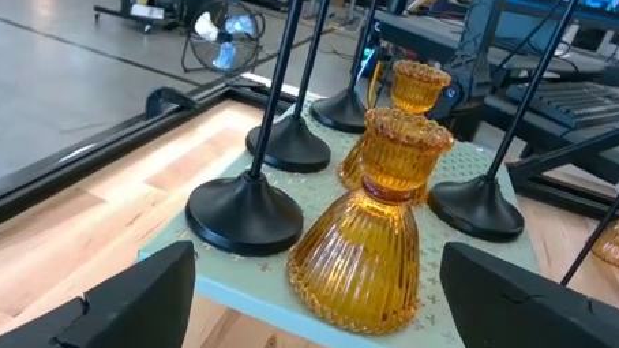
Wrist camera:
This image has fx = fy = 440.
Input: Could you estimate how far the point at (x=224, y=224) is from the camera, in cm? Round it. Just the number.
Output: 23
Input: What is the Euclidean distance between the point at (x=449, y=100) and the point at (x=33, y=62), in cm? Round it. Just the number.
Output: 255
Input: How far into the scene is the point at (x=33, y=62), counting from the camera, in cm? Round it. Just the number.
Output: 243
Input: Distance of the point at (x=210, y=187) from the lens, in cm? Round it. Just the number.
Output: 25
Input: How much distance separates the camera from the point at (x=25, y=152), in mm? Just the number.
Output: 1777
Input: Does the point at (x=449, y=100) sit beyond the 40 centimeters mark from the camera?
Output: Yes.
